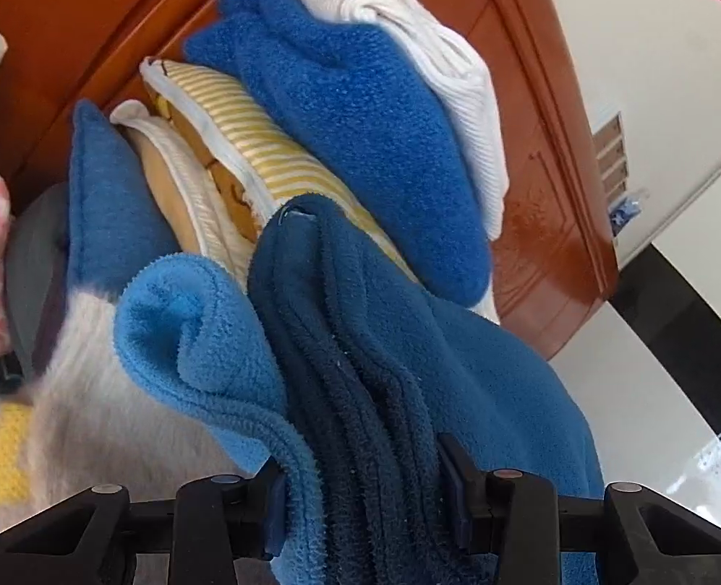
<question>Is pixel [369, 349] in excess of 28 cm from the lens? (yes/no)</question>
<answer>No.</answer>
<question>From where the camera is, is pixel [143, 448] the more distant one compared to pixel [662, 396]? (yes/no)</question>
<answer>No.</answer>
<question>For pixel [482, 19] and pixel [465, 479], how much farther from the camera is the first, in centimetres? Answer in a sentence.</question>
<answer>That's about 46 cm.</answer>
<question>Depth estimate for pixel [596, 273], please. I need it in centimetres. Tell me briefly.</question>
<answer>142 cm.</answer>
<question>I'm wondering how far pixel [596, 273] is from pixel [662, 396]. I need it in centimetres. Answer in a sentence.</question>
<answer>My estimate is 66 cm.</answer>
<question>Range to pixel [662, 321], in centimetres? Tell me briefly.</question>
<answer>Somewhere near 178 cm.</answer>
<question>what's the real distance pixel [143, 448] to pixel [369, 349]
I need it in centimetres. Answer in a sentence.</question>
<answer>It's about 12 cm.</answer>
